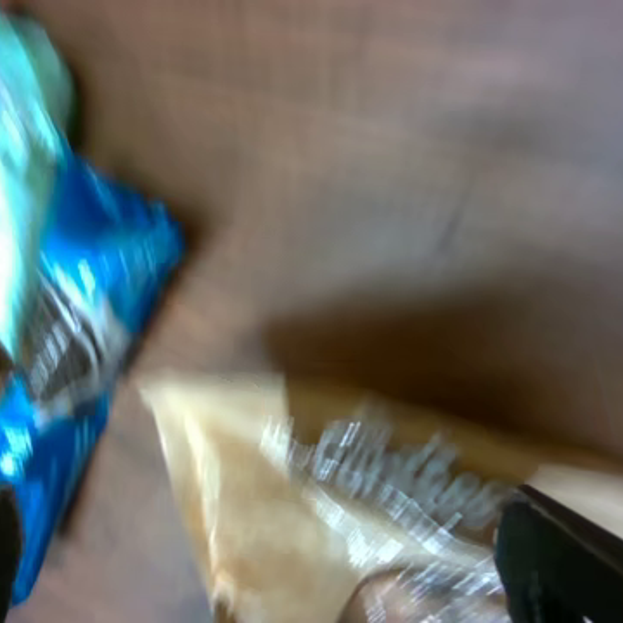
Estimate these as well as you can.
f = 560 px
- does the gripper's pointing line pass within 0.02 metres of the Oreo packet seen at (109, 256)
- No.
